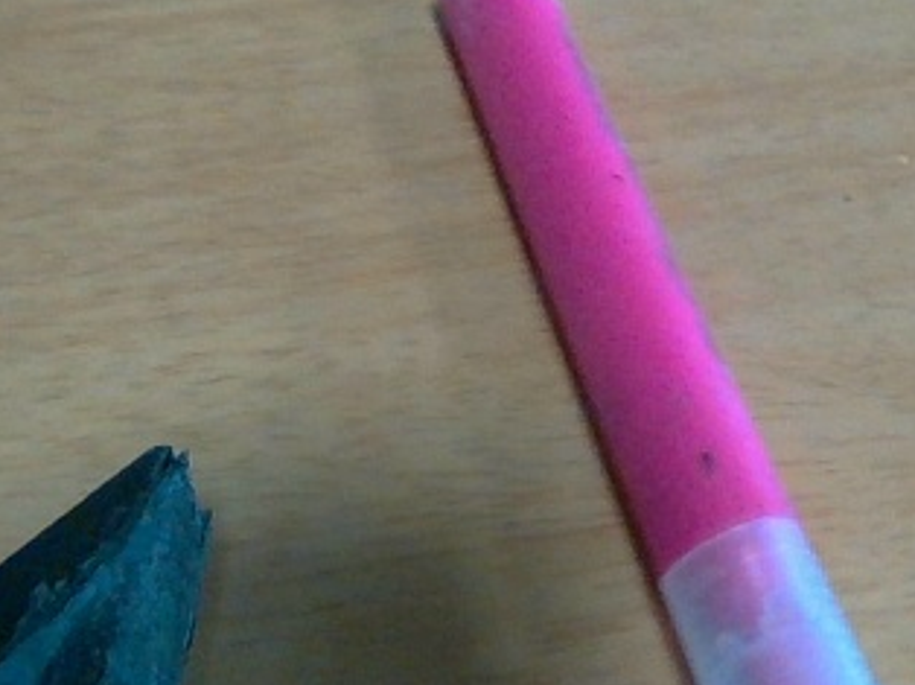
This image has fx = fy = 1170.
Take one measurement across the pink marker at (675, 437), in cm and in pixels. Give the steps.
Real span ≈ 1.5 cm
Edges: (614, 465), (744, 406)
Span in the image = √((744 - 614)² + (465 - 406)²) = 143 px
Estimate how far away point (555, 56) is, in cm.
15.2
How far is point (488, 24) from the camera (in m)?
0.16
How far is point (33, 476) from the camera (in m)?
0.12
